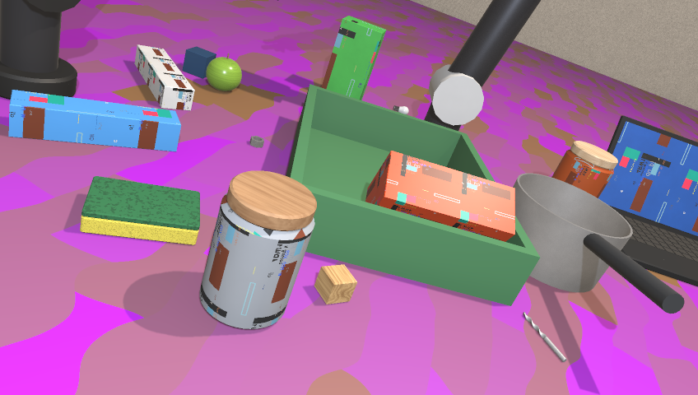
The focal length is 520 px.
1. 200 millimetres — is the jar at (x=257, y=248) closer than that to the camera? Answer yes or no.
no
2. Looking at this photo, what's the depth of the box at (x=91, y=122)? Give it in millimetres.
626 millimetres
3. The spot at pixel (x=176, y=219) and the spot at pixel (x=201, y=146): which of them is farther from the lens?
the spot at pixel (x=201, y=146)
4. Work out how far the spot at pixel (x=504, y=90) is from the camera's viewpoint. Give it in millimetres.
1919 millimetres
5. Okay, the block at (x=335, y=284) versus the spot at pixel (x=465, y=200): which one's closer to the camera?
the block at (x=335, y=284)
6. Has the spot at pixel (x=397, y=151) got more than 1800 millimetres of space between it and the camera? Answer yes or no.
no
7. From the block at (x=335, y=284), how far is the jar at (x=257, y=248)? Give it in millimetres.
124 millimetres
